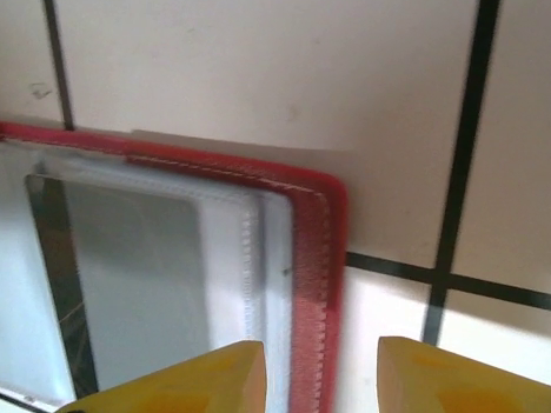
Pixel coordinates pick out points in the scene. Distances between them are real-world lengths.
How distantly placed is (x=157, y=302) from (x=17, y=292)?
0.189ft

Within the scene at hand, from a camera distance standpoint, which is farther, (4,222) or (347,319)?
(4,222)

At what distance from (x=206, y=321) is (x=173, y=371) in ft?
0.140

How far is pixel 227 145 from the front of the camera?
0.108m

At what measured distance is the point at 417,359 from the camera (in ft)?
0.256

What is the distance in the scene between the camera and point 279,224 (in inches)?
4.09

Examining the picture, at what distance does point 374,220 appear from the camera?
10.1 centimetres

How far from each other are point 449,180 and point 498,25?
0.098 feet

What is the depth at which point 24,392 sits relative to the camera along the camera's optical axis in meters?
0.183

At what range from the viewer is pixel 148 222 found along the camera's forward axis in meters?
0.116

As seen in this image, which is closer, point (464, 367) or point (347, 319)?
point (464, 367)

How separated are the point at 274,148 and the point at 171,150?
2.8cm

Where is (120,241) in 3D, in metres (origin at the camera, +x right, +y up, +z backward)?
(-0.039, -0.009, -0.122)

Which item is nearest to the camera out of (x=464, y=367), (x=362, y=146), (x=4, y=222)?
(x=464, y=367)

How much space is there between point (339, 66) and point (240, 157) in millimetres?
32

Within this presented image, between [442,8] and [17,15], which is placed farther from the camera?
[17,15]

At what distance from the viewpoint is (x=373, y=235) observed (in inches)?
4.03

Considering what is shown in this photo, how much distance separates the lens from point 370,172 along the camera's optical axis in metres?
0.097

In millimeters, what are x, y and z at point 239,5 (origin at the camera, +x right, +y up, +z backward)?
(-7, 41, -95)

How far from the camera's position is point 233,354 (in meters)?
0.084

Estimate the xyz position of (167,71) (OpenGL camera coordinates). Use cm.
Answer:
(-2.5, 3.1, -10.8)

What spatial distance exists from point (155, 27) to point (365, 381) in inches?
3.93

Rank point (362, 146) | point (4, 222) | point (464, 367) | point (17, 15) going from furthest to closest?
point (4, 222)
point (17, 15)
point (362, 146)
point (464, 367)
